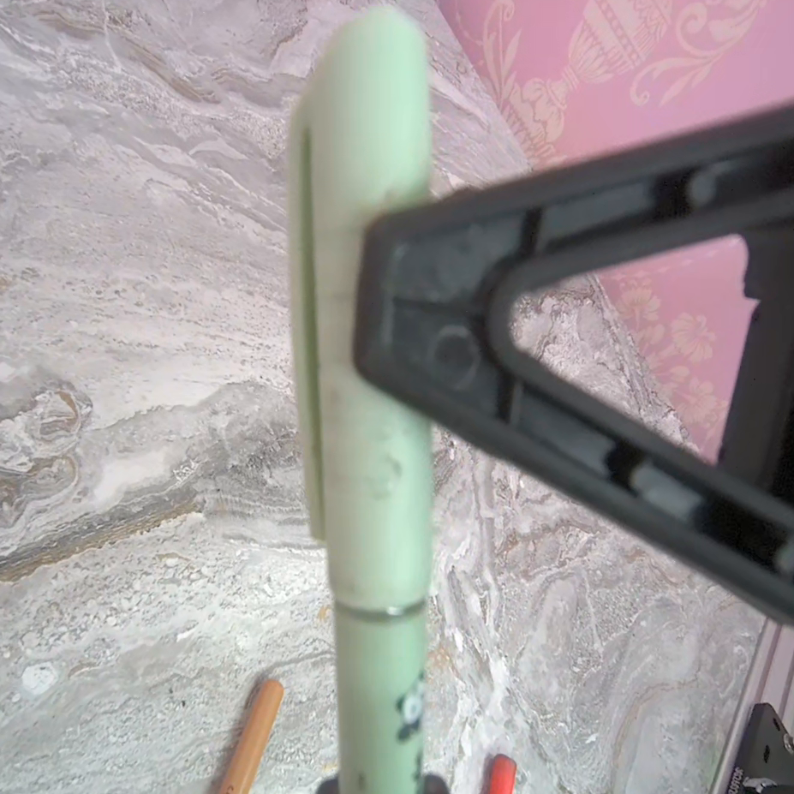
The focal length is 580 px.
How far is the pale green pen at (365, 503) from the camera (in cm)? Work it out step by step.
Physical size ≈ 1.5 cm
Edges: (307, 503), (432, 503)
Size in pixels = 432 - 307 = 125 px
Depth = focal length × physical size / size in pixels = 580 × 1.5 / 125 = 7.0 cm
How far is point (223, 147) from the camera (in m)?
0.347
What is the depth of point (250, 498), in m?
0.278
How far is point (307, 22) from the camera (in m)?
0.442
